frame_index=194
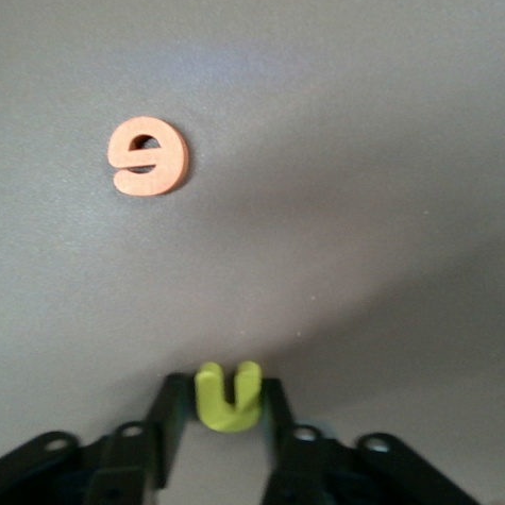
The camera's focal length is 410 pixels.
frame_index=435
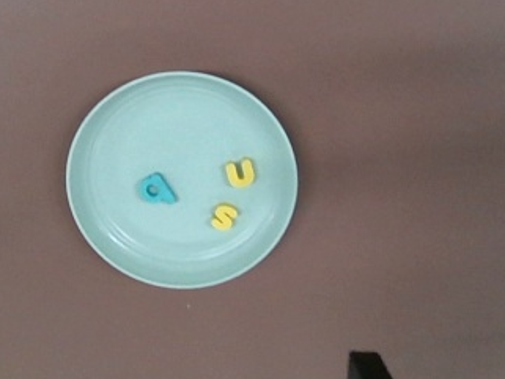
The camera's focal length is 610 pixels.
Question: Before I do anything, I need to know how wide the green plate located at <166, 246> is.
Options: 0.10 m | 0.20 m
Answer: 0.20 m

